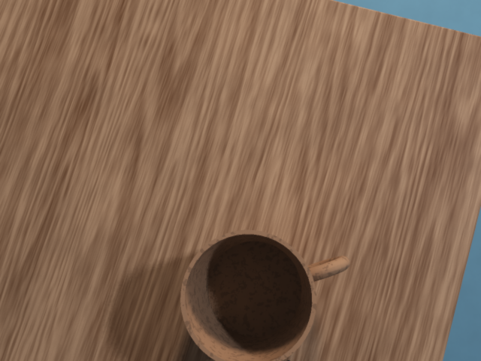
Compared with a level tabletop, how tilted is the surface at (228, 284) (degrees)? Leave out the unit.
0

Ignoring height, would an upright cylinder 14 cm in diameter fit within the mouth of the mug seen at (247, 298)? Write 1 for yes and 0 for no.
0

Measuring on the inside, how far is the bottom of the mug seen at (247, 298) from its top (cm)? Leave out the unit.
9

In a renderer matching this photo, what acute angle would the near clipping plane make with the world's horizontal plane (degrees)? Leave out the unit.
10

